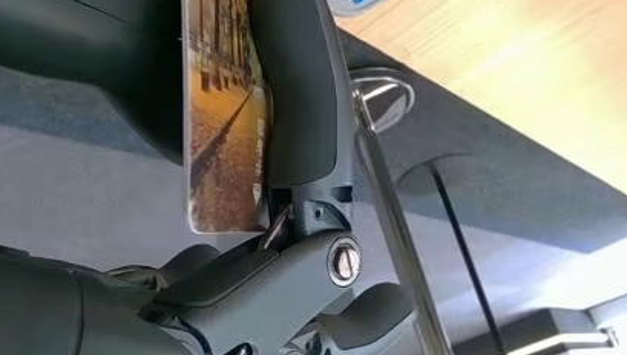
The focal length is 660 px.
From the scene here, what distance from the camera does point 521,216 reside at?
3.177 metres

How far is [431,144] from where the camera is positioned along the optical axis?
7.374ft

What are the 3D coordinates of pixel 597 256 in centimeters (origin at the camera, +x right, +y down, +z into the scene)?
(174.7, 48.3, 420.2)

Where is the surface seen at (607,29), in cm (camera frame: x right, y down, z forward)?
(13.2, -6.7, 30.2)

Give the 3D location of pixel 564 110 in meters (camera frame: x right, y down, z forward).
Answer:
(0.138, -0.037, 0.369)

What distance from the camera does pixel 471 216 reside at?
9.872 ft

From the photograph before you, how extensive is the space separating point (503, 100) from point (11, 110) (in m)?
1.504

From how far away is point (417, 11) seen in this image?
0.828 ft

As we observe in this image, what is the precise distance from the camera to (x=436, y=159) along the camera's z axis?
2373 mm

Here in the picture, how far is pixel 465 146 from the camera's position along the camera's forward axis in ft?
7.632

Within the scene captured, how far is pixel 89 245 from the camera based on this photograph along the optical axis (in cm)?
235.2

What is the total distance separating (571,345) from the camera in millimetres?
5403

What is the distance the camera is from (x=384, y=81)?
1742mm
